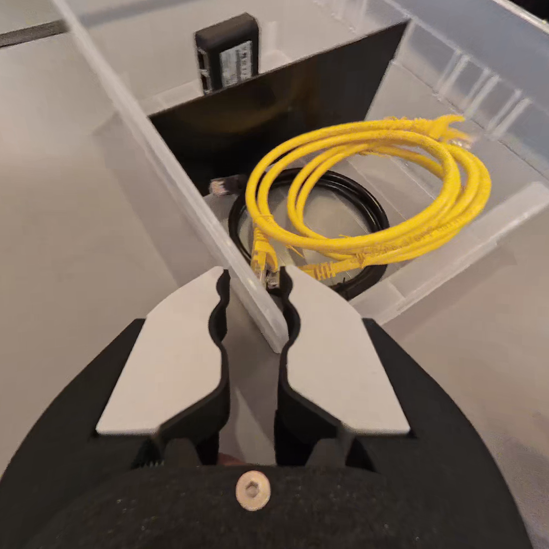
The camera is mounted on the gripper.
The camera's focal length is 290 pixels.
Report the point-to-point distance between the point at (167, 366) and the point at (493, 180). In centimeters, please. Answer in a sentence.
The estimated distance from the point at (493, 180) to the point at (167, 366) is 25.1 centimetres.
For this image, determine the depth of the black divider near (286, 104). In centimeters, please. Answer in a sentence.
The black divider near (286, 104) sits 19.1 centimetres from the camera.
The point at (116, 397) is how far from the camera, in centimeters? Answer in a sentence.
The point at (116, 397) lies at roughly 6.5 centimetres from the camera.
Which is nearest the camera out of the point at (437, 75) and the point at (167, 366)? Answer in a sentence.
For the point at (437, 75) versus the point at (167, 366), closer to the camera is the point at (167, 366).
Estimate the distance between the camera and the point at (185, 435). In centimeters, please. Answer in a sentence.
The estimated depth of the point at (185, 435) from the camera is 6.3 centimetres.
How far from the point at (215, 303) is the black divider near (286, 104), in centimeters? Answer in a sentence.
The actual distance between the black divider near (286, 104) and the point at (215, 303) is close to 15.3 centimetres.
Depth of the point at (322, 123) from the viewer, in centimeters? Answer in a sentence.
The camera is separated from the point at (322, 123) by 22.7 centimetres.
